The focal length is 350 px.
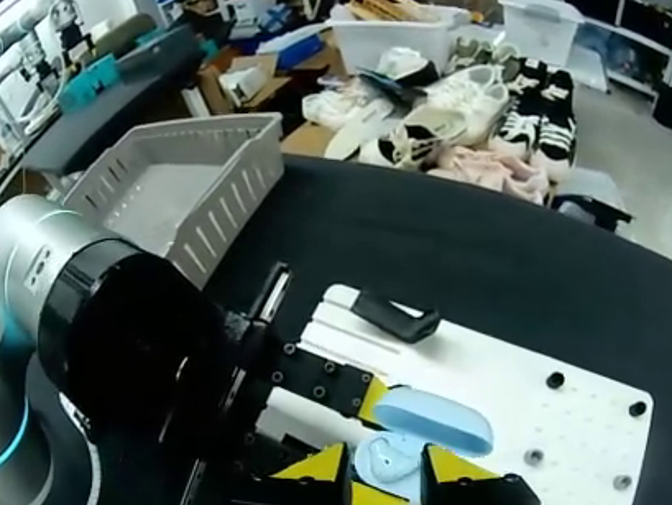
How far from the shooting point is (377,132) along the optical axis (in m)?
0.80

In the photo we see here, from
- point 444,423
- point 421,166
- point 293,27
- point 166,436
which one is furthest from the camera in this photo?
point 293,27

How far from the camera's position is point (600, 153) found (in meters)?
1.48

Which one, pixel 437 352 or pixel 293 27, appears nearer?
pixel 437 352

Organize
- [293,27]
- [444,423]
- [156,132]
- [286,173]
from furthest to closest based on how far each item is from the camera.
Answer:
[293,27] → [156,132] → [286,173] → [444,423]

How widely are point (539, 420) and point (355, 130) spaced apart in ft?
2.52

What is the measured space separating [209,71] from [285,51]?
2.391 ft

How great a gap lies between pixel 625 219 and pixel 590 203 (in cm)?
15.2

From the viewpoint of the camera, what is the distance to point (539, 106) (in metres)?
0.72

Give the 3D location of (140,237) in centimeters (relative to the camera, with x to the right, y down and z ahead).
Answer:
(-27.8, -3.2, 43.8)

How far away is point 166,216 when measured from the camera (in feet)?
1.47

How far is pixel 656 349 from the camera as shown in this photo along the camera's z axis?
0.20m

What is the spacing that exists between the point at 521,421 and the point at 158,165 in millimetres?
633

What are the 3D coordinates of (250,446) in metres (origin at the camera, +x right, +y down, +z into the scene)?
(-0.040, 0.081, 0.129)

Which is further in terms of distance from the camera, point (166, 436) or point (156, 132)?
point (156, 132)

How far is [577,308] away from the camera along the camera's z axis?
246 mm

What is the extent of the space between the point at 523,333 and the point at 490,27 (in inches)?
66.64

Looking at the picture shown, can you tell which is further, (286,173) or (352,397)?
(286,173)

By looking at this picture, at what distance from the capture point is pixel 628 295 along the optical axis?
0.24 metres

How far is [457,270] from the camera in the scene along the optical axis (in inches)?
11.58

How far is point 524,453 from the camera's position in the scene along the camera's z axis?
0.18 m

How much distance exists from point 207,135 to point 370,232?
11.10 inches

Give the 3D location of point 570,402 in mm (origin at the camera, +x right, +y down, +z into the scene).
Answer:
(172, 105, 194)
